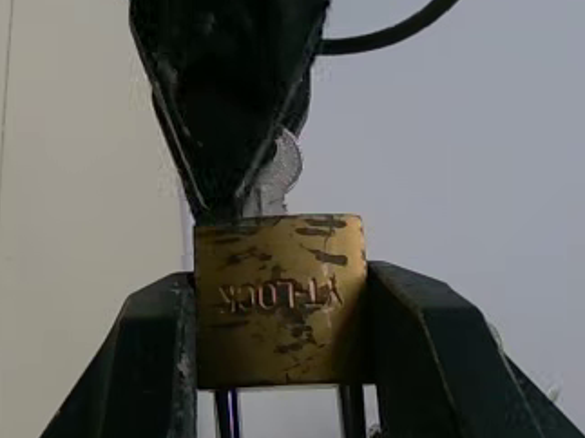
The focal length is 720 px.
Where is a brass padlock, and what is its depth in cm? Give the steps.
Position in the image: (278, 279)
Opposite edges: (279, 217), (284, 384)
Size in the image = √((284 − 279)² + (384 − 217)²) = 167 px
Physical size ≈ 2.2 cm
Distance from the camera = focal length × physical size / size in the image = 720 × 2.2 / 167 = 9.5 cm
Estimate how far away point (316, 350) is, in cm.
9.3
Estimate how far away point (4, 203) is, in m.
0.367
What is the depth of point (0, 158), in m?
0.371
